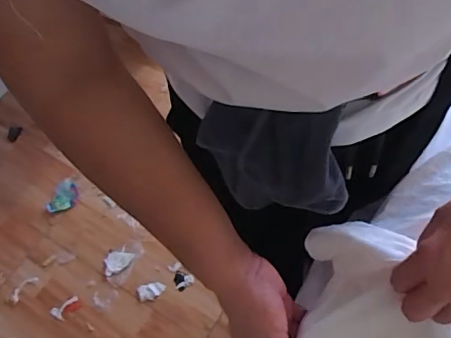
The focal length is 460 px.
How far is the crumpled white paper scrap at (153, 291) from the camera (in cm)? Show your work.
Edge pixels: (137, 294), (166, 287)
Real span ≈ 8.3 cm
Apparent span = sqrt((166 - 137)^2 + (294 - 287)^2) = 30 px
Depth = focal length * real span / apparent span = 460 * 8.3 / 30 = 127.3 cm
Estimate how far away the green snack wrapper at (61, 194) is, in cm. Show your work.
Edge pixels: (70, 178), (51, 213)
Real span ≈ 12.9 cm
Apparent span = sqrt((70 - 51)^2 + (213 - 178)^2) = 40 px
Depth = focal length * real span / apparent span = 460 * 12.9 / 40 = 148.3 cm
